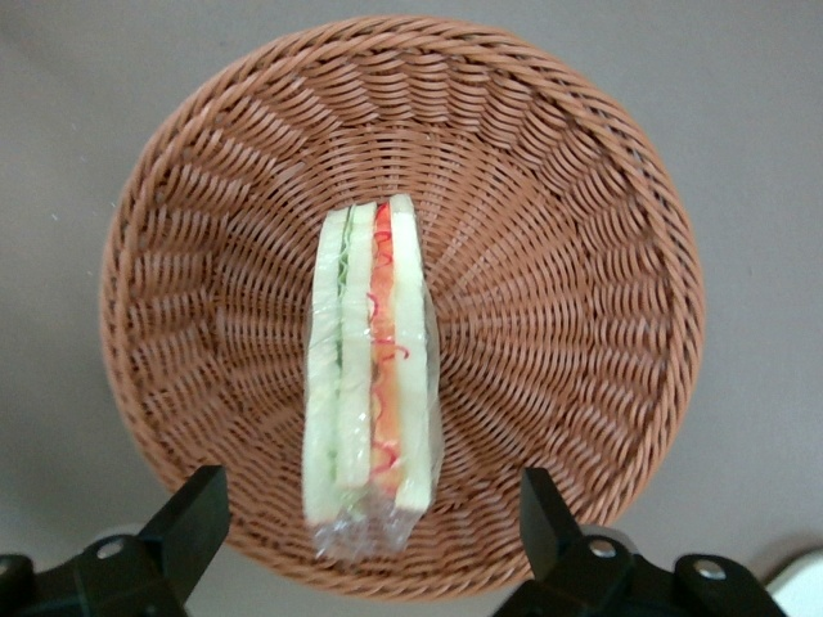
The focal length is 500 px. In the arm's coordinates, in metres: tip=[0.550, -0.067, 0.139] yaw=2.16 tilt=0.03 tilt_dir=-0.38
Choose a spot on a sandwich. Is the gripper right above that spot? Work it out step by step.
Sandwich: at (369, 373)
Going straight down, the gripper lands at: (383, 446)
Offset right in the image ≈ -0.007 m
Offset up in the image ≈ 0.022 m
Image right, in the arm's axes = (cos(yaw), sin(yaw)) = (cos(2.16), sin(2.16)) = (-0.556, 0.831)
Image up, in the arm's axes = (-sin(yaw), cos(yaw)) = (-0.831, -0.556)
Move = offset right * image right + offset up * image up = -0.007 * (-0.556, 0.831) + 0.022 * (-0.831, -0.556) = (-0.014, -0.018) m
New position = tip + move = (0.550, -0.067) + (-0.014, -0.018) = (0.536, -0.085) m
Length of the move = sqrt((-0.014)^2 + (-0.018)^2) = 0.023 m
Lined up (within 0.02 m)? 0.023 >= 0.02, so no
